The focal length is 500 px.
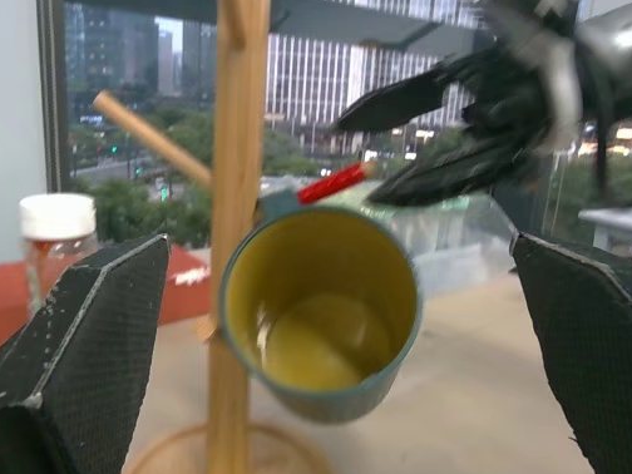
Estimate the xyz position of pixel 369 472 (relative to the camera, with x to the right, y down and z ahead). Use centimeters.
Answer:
(3.3, 14.6, 31.2)

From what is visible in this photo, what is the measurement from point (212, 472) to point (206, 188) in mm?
150

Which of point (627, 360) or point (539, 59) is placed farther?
point (539, 59)

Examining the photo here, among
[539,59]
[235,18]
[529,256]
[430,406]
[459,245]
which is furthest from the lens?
[459,245]

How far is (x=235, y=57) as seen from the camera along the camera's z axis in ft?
0.685

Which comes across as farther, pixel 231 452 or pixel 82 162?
pixel 82 162

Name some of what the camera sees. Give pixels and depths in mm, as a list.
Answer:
- mug (322, 312): 243 mm

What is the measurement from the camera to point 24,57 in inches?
24.77

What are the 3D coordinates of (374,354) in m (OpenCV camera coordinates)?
(0.027, 0.053, 0.230)

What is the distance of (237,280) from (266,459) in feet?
0.463

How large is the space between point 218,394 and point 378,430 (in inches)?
5.68

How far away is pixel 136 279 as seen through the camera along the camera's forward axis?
3.22 inches

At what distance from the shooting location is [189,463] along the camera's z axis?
282 mm

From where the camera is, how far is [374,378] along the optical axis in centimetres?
17.8

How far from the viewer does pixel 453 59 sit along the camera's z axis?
0.957 ft

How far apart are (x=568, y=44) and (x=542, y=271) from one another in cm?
20.6

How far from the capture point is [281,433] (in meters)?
0.320

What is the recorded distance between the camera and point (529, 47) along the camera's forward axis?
243mm
